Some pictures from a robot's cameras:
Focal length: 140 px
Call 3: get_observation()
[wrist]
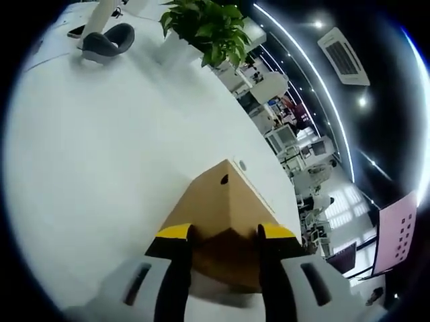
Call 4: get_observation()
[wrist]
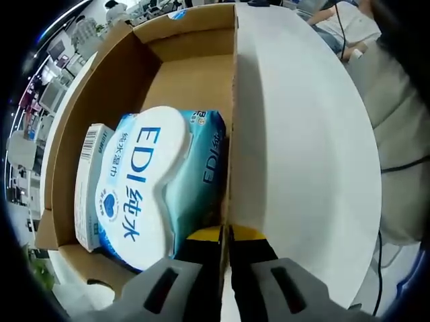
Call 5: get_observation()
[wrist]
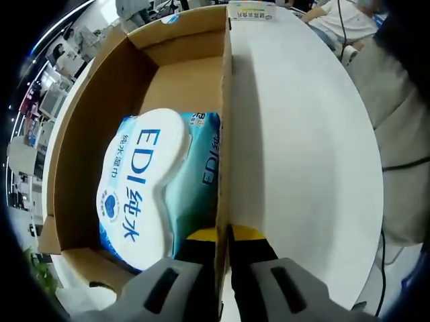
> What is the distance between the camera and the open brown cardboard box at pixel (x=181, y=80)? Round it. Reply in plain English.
Around 0.17 meters.
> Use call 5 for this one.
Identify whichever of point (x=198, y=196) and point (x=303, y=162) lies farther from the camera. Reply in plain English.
Point (x=303, y=162) is more distant.
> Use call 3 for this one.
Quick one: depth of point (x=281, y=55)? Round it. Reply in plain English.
Maybe 4.09 meters.
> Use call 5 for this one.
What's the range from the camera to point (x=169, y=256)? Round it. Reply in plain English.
The depth is 0.07 meters.
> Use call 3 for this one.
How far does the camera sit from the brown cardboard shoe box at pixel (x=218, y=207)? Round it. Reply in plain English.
Its depth is about 0.12 meters.
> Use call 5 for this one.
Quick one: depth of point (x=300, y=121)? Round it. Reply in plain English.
About 0.14 meters from the camera.
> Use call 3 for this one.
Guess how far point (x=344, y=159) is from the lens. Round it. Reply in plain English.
4.27 meters from the camera.
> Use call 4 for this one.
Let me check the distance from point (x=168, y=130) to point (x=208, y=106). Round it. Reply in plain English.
approx 0.08 meters
